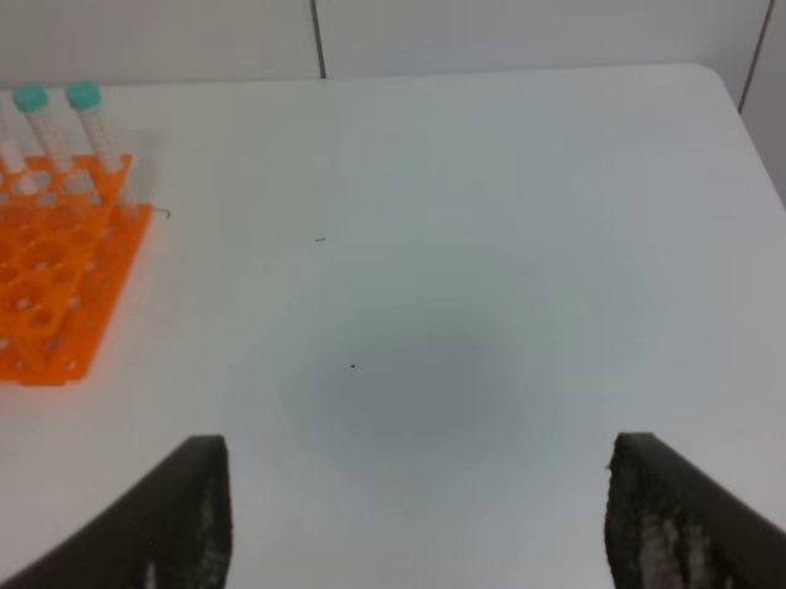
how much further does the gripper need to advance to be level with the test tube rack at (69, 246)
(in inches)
Approx. 13.1 inches
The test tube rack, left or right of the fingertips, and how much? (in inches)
Left by 7.4 inches
